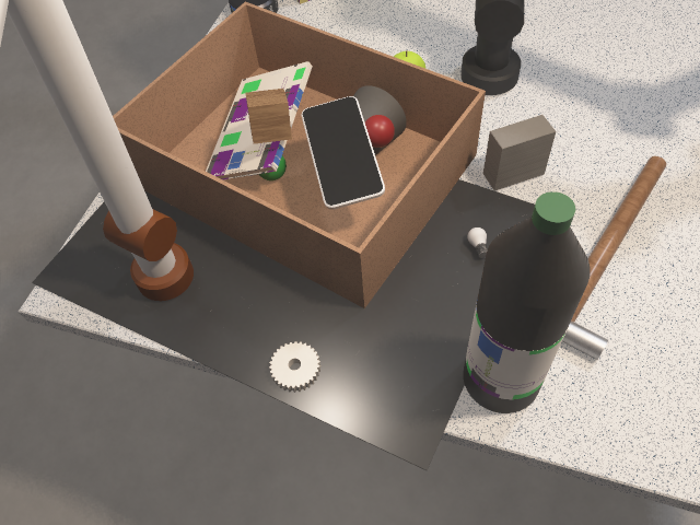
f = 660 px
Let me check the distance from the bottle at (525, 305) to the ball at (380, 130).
15.1 inches.
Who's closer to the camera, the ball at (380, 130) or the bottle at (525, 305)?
The bottle.
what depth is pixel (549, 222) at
19.5 inches.
